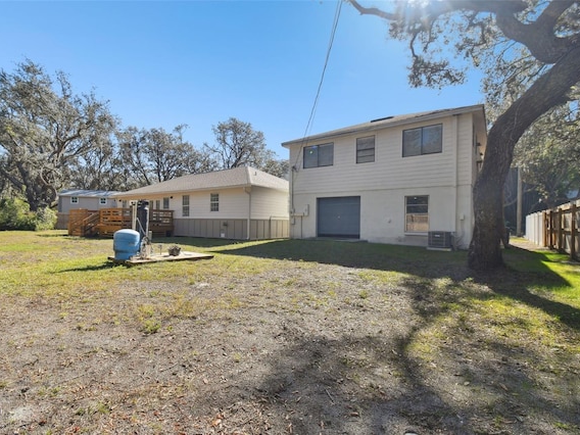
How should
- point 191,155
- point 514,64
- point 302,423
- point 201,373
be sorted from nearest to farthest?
point 302,423 < point 201,373 < point 514,64 < point 191,155

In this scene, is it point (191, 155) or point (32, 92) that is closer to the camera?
point (32, 92)

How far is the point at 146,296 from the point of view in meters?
4.95

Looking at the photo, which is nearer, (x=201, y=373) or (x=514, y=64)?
(x=201, y=373)

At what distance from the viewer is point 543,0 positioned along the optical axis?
364 inches

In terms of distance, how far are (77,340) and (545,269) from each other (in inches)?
385

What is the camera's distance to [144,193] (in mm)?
21255

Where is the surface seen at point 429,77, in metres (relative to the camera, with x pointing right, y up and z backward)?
(4.83, 4.89, -10.94)

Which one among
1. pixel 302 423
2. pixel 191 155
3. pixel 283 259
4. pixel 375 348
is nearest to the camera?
pixel 302 423

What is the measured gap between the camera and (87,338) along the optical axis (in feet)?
10.8

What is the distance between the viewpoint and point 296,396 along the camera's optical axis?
2.36 meters

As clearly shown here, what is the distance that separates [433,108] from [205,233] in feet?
43.9

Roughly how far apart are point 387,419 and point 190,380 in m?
1.55

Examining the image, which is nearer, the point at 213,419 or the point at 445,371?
the point at 213,419

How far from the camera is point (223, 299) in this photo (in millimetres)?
4902

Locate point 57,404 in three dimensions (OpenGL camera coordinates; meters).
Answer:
(-1.68, -1.36, -2.14)

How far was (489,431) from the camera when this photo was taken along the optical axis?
80.2 inches

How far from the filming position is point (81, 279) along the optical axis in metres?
6.06

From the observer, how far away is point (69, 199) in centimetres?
3091

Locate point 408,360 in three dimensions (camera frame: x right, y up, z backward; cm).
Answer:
(113, -137, -299)

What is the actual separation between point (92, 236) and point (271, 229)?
11.0m

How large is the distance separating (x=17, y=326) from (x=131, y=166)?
40.8 metres

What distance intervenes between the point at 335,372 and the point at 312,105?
11.5 meters
